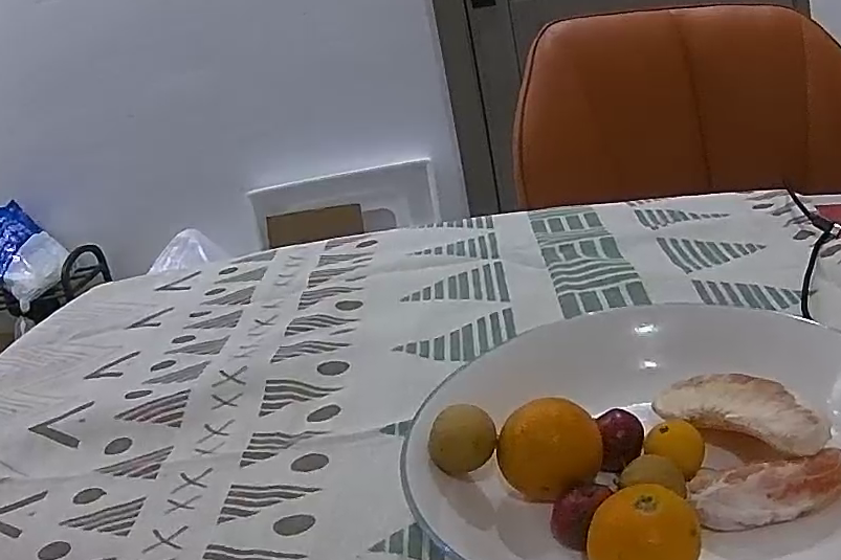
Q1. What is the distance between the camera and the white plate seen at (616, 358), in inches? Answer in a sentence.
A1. Relative to the camera, the white plate seen at (616, 358) sits at a depth of 13.9 inches.

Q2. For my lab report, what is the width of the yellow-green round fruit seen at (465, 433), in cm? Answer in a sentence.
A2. Side to side, the width of the yellow-green round fruit seen at (465, 433) is about 2.5 centimetres.

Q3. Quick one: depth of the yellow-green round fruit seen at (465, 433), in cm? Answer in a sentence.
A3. Seen from the camera, the yellow-green round fruit seen at (465, 433) lies at a depth of 29.3 centimetres.

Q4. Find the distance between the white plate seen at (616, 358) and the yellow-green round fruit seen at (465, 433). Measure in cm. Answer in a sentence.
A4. The distance separating the white plate seen at (616, 358) and the yellow-green round fruit seen at (465, 433) is roughly 10.0 centimetres.

